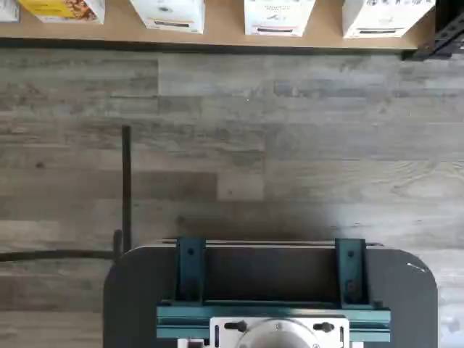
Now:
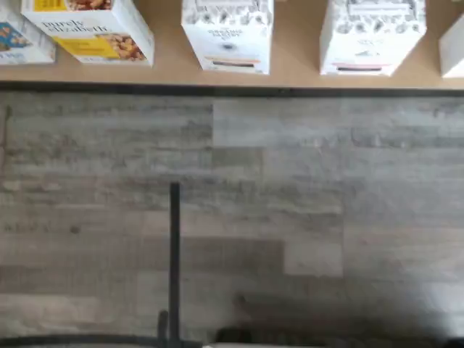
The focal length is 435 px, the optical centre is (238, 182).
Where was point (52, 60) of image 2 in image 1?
[16, 19]
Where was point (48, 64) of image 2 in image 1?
[13, 22]
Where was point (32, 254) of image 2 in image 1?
[4, 186]
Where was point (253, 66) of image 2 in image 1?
[188, 26]
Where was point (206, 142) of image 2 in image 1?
[152, 91]
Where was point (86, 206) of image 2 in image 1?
[50, 146]
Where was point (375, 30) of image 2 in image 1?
out of view
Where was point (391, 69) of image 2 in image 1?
[300, 30]
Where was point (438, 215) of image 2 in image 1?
[339, 151]
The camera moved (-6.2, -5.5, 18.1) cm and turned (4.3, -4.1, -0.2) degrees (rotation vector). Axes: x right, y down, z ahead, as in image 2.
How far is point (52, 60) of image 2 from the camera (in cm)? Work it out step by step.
Same point in image 1: (16, 19)
Lens distortion: small
With the camera's turn undone = (16, 19) rotated by (-4.3, 4.1, 0.2) degrees = (59, 59)
Shift in x = 59 - 52 = 7 px, too small to triangulate
Depth by eye ≈ 79.2 cm
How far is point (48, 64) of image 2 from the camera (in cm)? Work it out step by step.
Same point in image 1: (13, 22)
Lens distortion: small
With the camera's turn undone = (13, 22) rotated by (-4.3, 4.1, 0.2) degrees = (56, 62)
Shift in x = 56 - 48 = 8 px, too small to triangulate
Depth by eye ≈ 80.5 cm
